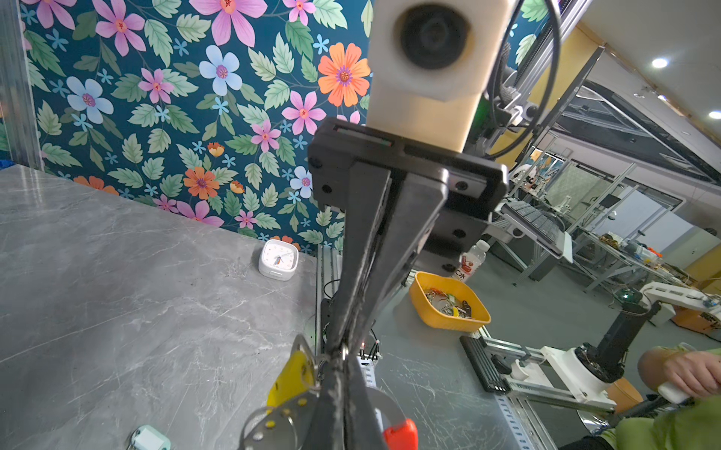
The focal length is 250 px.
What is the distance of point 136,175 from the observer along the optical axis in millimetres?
651

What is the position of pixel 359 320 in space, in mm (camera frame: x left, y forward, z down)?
(-6, 104, 36)

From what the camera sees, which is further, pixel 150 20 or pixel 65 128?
pixel 65 128

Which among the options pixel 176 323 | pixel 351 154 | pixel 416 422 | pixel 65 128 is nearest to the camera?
pixel 351 154

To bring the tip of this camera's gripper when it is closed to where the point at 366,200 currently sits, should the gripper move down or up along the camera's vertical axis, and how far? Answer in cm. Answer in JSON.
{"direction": "up", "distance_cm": 6.3}

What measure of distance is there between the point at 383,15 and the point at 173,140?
0.713 meters

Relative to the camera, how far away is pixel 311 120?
24.54 inches

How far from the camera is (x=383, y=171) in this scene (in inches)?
4.88

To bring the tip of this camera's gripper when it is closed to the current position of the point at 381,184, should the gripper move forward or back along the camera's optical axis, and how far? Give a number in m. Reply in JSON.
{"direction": "forward", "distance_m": 0.028}

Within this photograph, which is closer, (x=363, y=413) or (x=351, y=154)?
(x=363, y=413)

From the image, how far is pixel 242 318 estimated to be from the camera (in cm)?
50.4

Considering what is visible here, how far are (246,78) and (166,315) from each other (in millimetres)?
485

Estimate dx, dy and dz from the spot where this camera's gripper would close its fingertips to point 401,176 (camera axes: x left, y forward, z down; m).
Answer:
(-0.028, 0.030, -0.075)

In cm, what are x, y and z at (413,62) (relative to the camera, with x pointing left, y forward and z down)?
(-2.2, 8.2, -5.1)

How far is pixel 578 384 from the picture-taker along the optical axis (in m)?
0.729

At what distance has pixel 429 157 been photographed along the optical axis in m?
0.135

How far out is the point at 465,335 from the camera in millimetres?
754

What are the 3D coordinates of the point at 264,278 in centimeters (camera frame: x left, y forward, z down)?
(19.5, 60.5, 11.4)

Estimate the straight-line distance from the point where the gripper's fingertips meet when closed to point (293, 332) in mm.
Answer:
471

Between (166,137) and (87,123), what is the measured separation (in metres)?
0.167

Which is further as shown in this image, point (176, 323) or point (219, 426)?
point (176, 323)

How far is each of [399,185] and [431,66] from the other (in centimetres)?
5.3

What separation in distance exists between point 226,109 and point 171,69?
0.124 metres

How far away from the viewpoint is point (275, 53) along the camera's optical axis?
54.8cm

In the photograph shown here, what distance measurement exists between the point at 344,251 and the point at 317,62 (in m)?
0.576

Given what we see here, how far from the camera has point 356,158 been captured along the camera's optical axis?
0.130m

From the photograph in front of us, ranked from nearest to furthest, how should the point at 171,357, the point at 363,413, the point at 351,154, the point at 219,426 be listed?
the point at 363,413 < the point at 351,154 < the point at 219,426 < the point at 171,357
